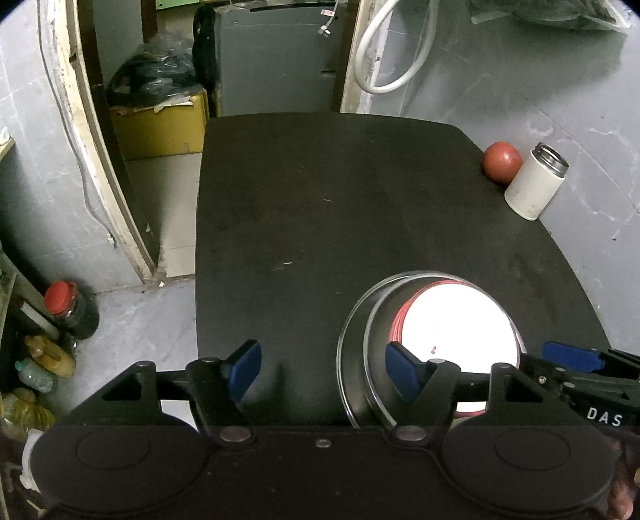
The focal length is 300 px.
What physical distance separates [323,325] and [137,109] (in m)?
1.605

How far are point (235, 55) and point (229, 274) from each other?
3.021ft

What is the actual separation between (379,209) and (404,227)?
35mm

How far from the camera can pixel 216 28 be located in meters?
0.707

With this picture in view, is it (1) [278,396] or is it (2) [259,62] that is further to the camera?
(2) [259,62]

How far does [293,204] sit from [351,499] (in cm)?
29.4

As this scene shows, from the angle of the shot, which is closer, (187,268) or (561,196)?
(561,196)

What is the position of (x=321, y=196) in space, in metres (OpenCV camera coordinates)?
(-0.001, -0.086, 0.324)

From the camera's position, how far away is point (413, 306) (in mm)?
166

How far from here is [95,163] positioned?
1.925ft

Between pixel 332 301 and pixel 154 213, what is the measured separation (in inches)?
51.86

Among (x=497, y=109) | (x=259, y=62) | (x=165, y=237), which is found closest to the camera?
(x=497, y=109)

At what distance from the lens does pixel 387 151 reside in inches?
15.80

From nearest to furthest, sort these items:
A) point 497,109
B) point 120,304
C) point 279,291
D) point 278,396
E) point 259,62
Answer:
1. point 278,396
2. point 279,291
3. point 497,109
4. point 259,62
5. point 120,304

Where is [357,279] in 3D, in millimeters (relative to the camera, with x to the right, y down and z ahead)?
(31, 5, 266)

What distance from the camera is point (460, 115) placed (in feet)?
1.660

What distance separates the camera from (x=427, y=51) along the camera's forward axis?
48.6 centimetres

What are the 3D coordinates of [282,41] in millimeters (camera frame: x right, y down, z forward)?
(-136, -775, 768)

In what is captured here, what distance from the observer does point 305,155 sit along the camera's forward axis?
366mm

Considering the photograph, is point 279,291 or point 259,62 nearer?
point 279,291

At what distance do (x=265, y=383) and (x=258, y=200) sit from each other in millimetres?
192

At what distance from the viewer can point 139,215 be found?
91.2cm

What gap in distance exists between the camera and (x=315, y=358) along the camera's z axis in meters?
0.219
